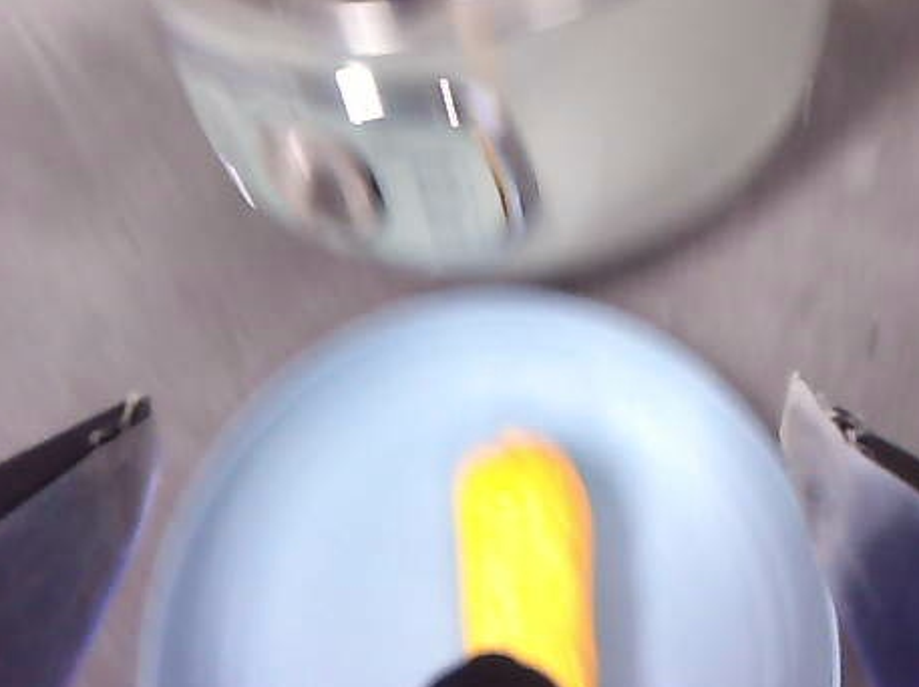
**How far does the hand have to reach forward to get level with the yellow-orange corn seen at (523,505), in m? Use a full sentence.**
In the gripper's forward direction, the gap from the tips to the yellow-orange corn seen at (523,505) measures 0.10 m.

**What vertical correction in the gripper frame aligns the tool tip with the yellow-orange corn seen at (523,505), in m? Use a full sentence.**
In the tool frame, the vertical correction needed to align with the yellow-orange corn seen at (523,505) is 0.09 m down.

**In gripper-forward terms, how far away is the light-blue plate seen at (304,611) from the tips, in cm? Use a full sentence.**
Depth-wise, along the approach, the light-blue plate seen at (304,611) lies in front of the fingers by 11 cm.

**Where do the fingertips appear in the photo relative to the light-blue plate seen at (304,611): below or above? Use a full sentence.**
In the photo, the fingertips are above the light-blue plate seen at (304,611).

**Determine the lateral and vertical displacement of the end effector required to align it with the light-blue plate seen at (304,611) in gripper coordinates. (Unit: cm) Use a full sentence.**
The sideways and vertical offset from the gripper's axis to the light-blue plate seen at (304,611) is 6 cm to the left and 14 cm down.

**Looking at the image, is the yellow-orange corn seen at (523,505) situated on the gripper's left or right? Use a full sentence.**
With respect to the fingers, the yellow-orange corn seen at (523,505) is located on the right.

